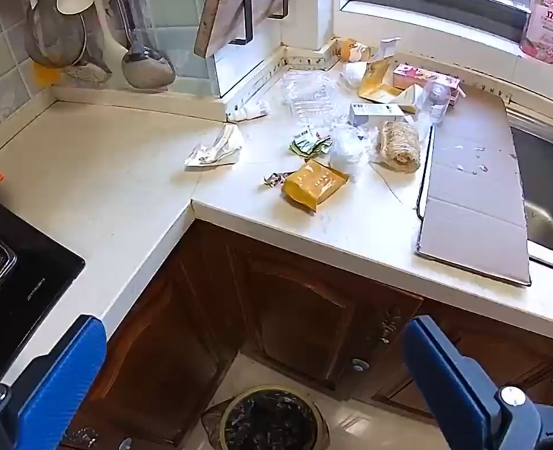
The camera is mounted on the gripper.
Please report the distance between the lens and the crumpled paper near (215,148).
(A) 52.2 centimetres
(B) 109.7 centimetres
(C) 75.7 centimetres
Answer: A
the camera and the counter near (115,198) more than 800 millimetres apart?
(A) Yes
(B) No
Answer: B
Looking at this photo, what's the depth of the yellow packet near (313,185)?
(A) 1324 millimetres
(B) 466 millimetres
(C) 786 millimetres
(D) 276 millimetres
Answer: B
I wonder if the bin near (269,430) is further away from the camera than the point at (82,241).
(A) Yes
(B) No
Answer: A
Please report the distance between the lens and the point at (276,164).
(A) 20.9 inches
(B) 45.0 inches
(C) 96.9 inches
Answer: A
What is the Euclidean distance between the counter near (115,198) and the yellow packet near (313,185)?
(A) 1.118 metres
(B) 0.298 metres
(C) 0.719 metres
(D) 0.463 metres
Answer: B
